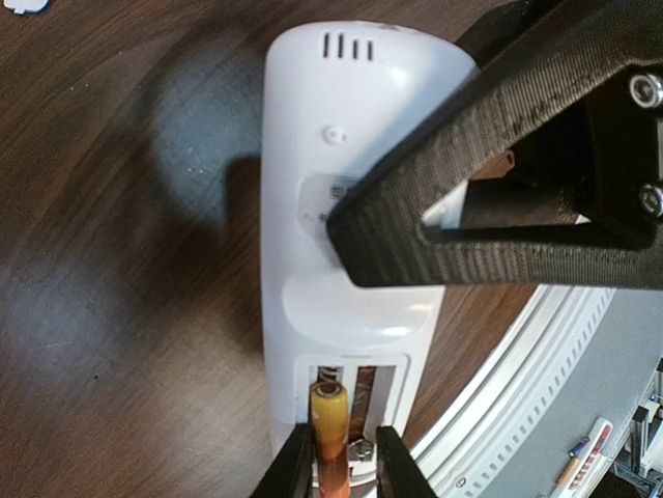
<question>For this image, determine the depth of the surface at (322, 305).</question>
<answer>7.1 centimeters</answer>
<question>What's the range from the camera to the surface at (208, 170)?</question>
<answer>14.1 centimeters</answer>
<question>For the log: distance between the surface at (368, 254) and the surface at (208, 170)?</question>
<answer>10.9 centimeters</answer>
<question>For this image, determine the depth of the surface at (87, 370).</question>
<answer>13.0 centimeters</answer>
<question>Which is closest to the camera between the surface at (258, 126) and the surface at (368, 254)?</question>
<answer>The surface at (368, 254)</answer>
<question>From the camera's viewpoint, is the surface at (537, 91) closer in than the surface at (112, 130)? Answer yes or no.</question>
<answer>Yes</answer>
